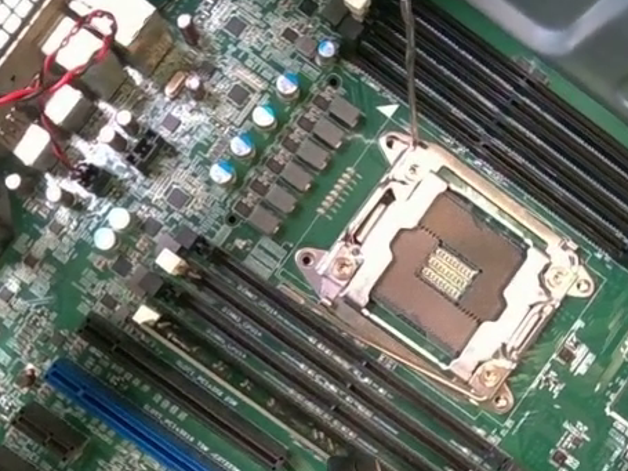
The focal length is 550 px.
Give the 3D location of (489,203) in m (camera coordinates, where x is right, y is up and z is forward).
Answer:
(0.069, 0.012, 0.216)

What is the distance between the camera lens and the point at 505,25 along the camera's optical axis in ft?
0.720

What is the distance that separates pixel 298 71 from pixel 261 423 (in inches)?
5.41

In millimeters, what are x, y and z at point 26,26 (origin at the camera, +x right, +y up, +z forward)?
(-91, 66, 176)

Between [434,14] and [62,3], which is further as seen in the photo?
[434,14]

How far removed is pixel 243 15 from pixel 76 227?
0.342ft

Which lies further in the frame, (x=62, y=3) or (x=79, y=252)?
(x=79, y=252)

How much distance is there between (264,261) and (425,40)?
0.346ft

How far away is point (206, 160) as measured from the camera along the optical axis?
0.212m

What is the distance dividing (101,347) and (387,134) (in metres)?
0.133

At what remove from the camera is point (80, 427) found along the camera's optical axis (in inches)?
7.97

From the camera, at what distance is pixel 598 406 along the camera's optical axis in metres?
0.211

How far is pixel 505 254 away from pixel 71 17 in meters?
0.178

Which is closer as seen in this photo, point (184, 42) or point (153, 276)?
point (153, 276)

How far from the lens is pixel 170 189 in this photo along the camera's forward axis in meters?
0.210

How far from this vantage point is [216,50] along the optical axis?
0.215m

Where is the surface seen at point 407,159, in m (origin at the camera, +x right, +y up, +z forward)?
(0.036, 0.029, 0.212)

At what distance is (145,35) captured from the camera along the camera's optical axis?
0.190 m

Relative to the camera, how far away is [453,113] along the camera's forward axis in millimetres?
212

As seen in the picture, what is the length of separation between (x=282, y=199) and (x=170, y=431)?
3.87 inches

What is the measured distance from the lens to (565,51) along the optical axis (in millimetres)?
211
